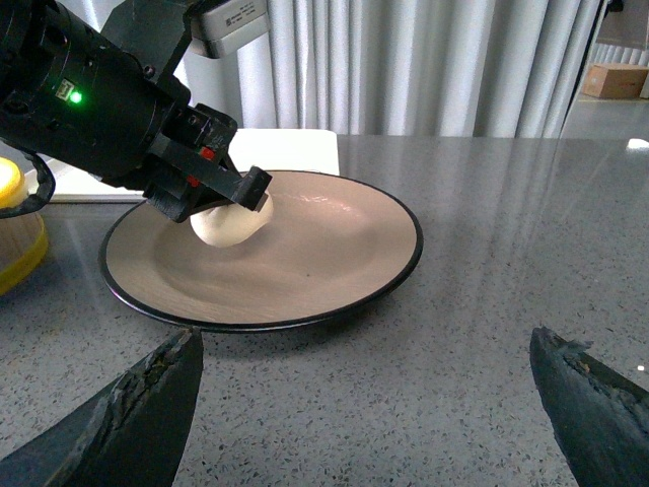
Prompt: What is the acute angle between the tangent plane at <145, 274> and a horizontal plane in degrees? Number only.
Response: 31

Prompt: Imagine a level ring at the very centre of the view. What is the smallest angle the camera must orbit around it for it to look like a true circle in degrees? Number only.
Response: 61

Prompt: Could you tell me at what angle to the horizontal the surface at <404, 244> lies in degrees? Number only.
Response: 22

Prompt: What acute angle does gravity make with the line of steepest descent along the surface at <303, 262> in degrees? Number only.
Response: 79

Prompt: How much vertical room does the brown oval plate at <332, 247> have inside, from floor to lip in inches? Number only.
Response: 1.5

